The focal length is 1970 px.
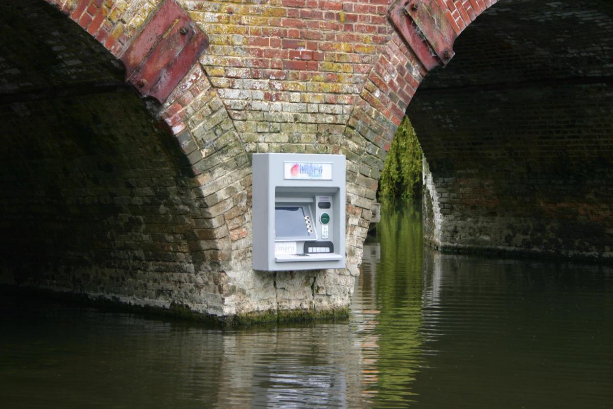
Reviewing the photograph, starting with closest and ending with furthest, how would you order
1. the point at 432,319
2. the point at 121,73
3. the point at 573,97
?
1. the point at 121,73
2. the point at 432,319
3. the point at 573,97

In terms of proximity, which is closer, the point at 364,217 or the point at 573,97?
the point at 364,217

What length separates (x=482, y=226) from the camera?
3157cm

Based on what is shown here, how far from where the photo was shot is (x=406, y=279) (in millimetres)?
25280

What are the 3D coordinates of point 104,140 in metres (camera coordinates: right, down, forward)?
(-1.79, -0.57, 17.45)

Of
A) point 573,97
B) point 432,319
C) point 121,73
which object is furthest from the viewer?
point 573,97

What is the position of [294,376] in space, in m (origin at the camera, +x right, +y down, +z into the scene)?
(-0.08, 1.15, 13.17)

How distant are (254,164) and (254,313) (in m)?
1.32

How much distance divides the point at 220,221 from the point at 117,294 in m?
3.24

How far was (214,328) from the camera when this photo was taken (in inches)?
657

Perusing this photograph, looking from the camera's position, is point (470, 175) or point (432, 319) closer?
point (432, 319)

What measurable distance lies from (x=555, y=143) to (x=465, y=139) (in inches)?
88.8

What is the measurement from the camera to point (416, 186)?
3000 inches

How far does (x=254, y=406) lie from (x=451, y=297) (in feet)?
33.8

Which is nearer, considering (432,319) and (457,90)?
(432,319)

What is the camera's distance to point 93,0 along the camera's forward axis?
14.7 meters

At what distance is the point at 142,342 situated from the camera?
15695mm

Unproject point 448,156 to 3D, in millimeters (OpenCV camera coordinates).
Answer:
(2283, -766, 31539)

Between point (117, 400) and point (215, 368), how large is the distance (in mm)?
1932

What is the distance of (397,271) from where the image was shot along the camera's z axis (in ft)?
90.6

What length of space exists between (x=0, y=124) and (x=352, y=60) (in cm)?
419

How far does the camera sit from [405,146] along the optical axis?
2785 inches

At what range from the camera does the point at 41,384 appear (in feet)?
41.3
